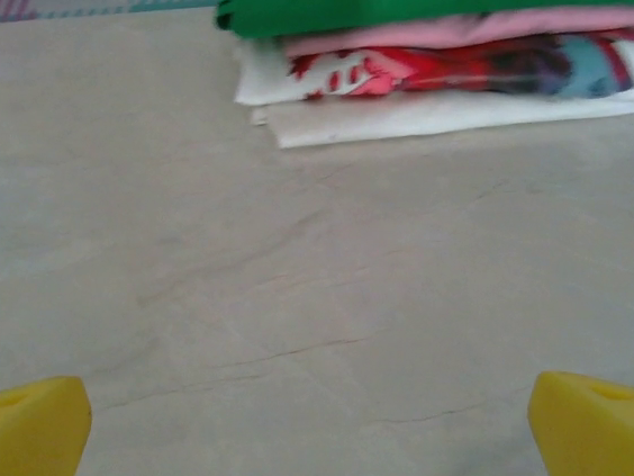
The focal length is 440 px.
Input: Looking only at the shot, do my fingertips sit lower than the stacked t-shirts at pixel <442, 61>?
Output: Yes.
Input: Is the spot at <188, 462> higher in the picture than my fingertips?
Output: No.
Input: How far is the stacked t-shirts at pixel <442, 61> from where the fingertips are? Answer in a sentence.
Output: Distance is 209 mm.
